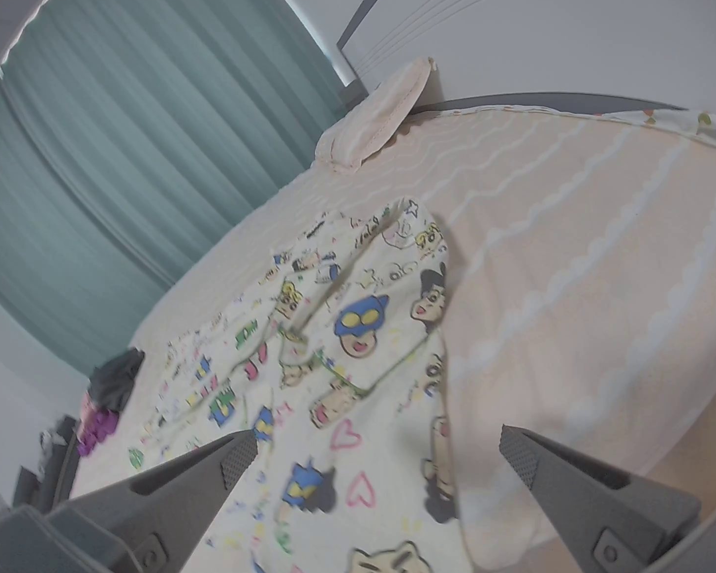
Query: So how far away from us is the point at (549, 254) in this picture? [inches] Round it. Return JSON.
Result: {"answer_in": 7}
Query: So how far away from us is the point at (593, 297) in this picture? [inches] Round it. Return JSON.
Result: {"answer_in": 5}
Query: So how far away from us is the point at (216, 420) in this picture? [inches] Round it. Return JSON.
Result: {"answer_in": 10}
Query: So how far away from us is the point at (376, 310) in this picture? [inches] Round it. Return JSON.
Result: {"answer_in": 8}
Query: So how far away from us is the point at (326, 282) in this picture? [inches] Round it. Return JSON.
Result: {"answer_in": 12}
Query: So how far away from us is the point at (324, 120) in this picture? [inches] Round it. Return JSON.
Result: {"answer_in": 58}
